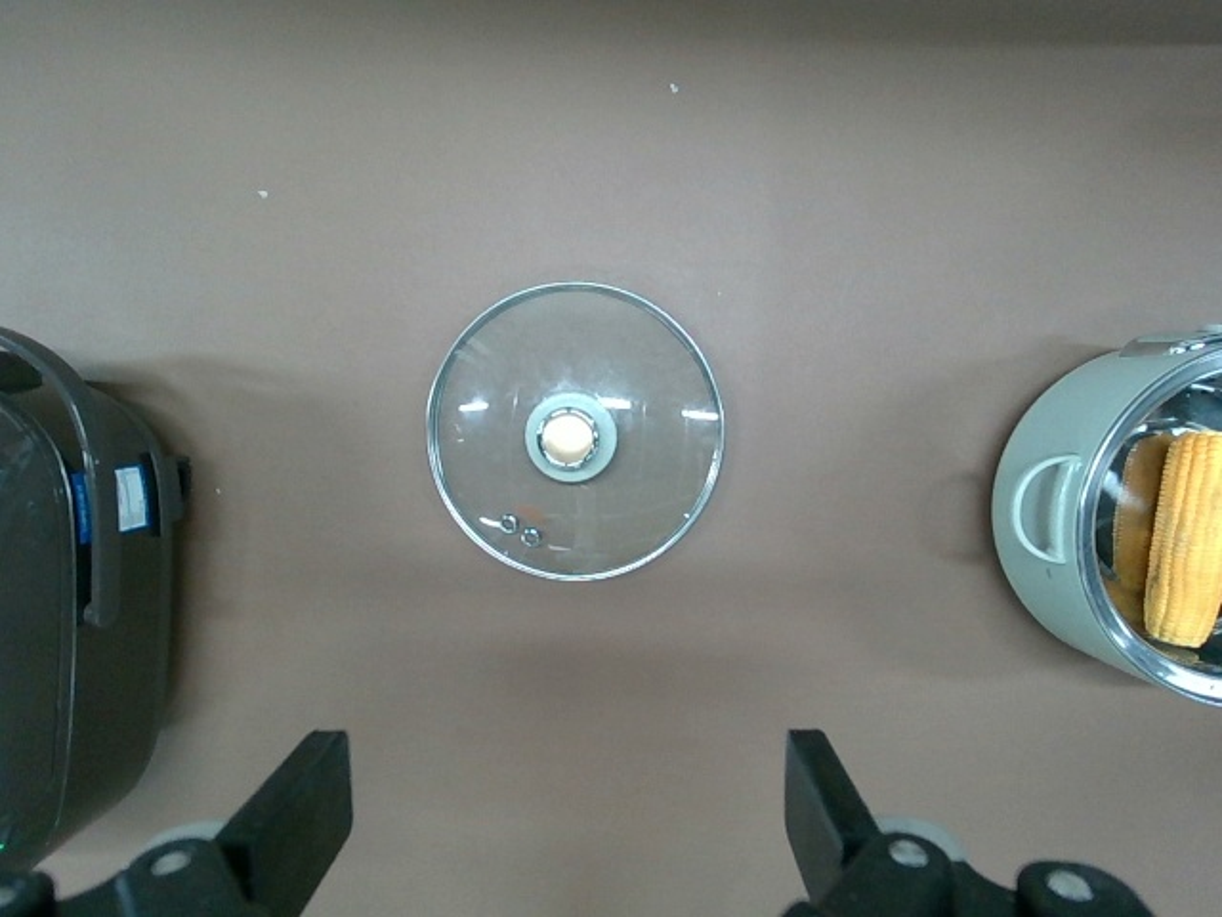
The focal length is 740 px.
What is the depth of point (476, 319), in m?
0.592
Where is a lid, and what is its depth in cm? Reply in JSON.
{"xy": [575, 402], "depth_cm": 57.4}
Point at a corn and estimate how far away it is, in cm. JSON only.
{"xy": [1186, 545], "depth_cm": 51.7}
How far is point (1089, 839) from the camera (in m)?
0.611
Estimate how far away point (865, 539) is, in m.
0.601
